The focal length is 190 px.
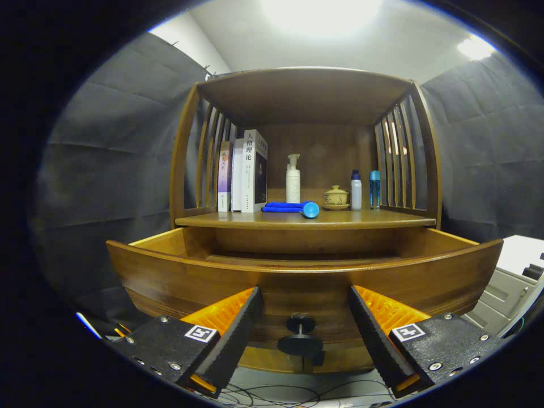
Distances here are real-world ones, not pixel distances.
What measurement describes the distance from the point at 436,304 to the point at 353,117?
2.187 ft

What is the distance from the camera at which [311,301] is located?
0.445 feet

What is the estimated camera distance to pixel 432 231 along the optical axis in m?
0.247

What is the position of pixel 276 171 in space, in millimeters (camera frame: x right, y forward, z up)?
(14, 685, 139)

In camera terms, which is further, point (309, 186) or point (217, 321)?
point (309, 186)

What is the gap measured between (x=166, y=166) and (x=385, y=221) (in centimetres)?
108.5

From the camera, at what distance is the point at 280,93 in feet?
1.452

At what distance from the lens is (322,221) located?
312 millimetres

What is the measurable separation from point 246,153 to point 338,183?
0.352 metres

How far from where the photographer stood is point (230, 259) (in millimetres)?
423

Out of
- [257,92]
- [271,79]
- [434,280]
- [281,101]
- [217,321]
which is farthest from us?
[281,101]

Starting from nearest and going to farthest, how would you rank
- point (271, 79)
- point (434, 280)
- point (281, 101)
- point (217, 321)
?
point (217, 321)
point (434, 280)
point (271, 79)
point (281, 101)

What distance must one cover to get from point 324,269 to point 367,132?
69.6cm

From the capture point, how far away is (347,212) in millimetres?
473

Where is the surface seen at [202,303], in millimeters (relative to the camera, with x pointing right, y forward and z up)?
(-77, 155, -114)

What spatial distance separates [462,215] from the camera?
63.7 centimetres

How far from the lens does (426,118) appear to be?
0.251 metres

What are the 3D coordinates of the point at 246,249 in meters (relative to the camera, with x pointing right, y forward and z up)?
(-0.071, 0.473, -0.136)

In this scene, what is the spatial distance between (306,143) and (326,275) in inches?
24.78

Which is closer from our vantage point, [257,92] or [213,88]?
[213,88]

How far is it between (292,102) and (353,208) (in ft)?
1.389

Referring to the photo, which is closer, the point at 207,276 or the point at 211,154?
the point at 207,276

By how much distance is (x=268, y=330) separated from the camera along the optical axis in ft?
0.467
